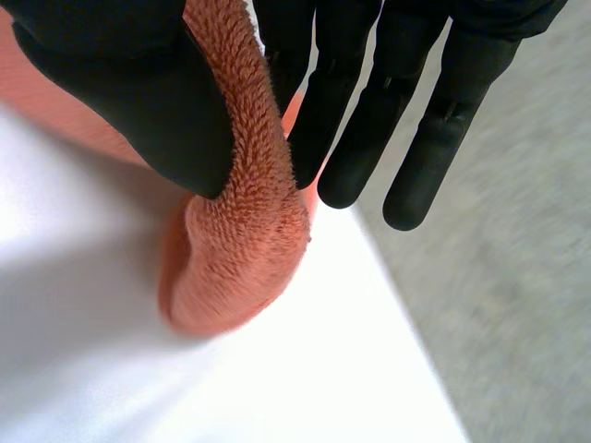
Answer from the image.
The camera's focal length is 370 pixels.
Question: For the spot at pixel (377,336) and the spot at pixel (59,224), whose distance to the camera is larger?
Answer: The spot at pixel (377,336).

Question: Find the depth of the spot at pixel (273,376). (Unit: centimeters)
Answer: 32.6 centimetres.

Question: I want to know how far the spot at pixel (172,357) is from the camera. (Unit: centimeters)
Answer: 26.1 centimetres.

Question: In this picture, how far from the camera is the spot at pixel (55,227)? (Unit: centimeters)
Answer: 23.8 centimetres.

